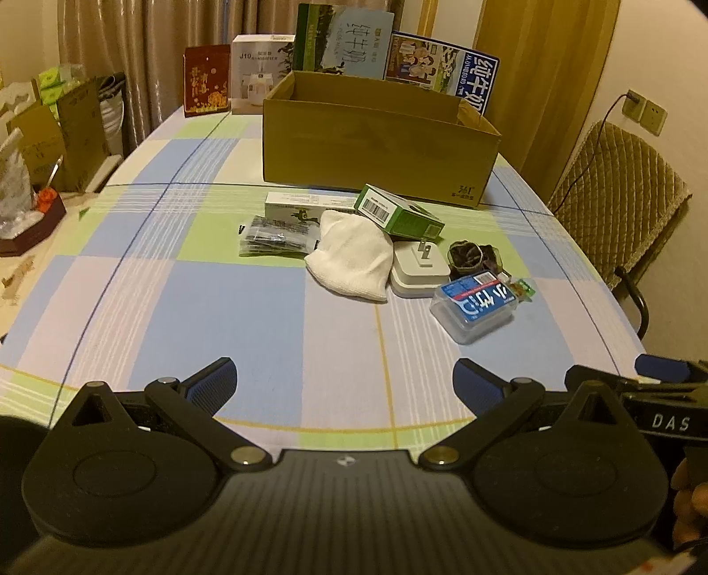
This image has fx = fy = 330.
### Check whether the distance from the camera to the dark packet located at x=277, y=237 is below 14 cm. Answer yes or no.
No.

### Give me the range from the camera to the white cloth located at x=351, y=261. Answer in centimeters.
~32.8 cm.

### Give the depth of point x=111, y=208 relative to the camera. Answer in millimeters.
~388 mm.

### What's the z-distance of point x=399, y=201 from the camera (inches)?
~13.2 in.

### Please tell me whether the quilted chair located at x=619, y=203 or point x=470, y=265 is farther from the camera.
The quilted chair located at x=619, y=203.

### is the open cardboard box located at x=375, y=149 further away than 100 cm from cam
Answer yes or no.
No.

